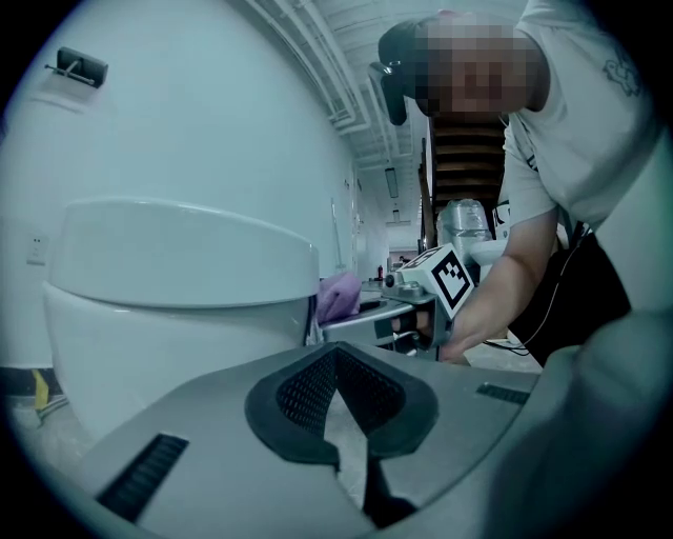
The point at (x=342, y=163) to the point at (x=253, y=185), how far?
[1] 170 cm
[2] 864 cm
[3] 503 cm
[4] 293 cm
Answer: [1]
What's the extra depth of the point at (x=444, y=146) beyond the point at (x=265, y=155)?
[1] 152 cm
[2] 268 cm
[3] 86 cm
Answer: [3]
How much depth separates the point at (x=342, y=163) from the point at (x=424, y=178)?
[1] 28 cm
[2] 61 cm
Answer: [2]
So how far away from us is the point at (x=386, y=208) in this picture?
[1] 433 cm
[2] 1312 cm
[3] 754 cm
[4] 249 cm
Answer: [1]
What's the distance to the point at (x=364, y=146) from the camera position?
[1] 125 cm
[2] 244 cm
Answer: [2]
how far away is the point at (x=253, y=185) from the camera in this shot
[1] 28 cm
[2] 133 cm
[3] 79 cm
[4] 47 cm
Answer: [3]
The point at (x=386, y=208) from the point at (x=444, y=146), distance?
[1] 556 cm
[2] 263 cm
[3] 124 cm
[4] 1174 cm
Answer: [2]
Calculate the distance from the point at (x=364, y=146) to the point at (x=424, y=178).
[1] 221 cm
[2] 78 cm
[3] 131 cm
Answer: [3]
